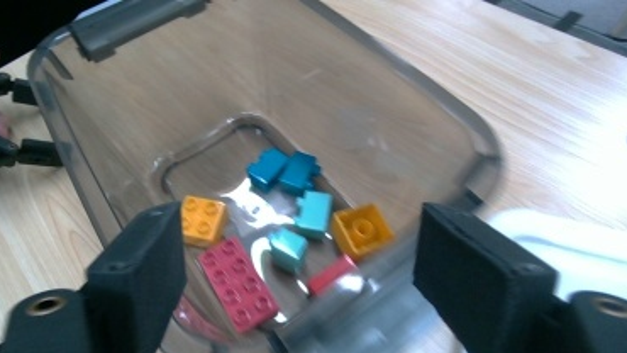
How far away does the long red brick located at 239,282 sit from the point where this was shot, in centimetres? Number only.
25.1
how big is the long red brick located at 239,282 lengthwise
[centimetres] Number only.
6.3
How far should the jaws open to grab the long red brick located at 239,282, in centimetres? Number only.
3.1
